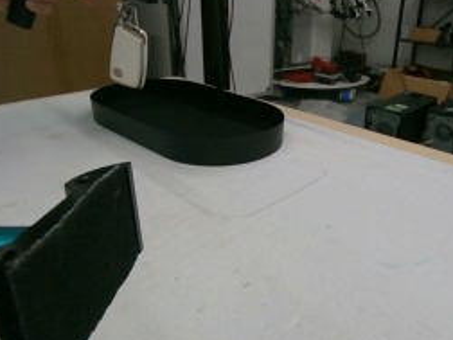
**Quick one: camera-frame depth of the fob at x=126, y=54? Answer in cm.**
about 41.8 cm

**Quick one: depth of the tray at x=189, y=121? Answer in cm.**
about 52.5 cm

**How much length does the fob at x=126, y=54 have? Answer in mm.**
about 83 mm

